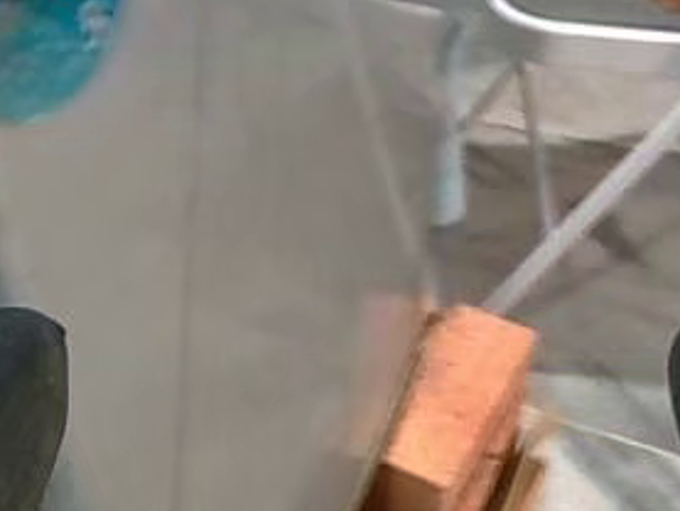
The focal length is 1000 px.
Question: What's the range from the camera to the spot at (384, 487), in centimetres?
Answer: 81.2

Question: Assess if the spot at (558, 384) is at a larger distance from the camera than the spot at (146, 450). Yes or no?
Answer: Yes

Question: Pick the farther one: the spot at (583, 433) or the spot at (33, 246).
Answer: spot at (583, 433)

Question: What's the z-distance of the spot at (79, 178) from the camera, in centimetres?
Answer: 32.9

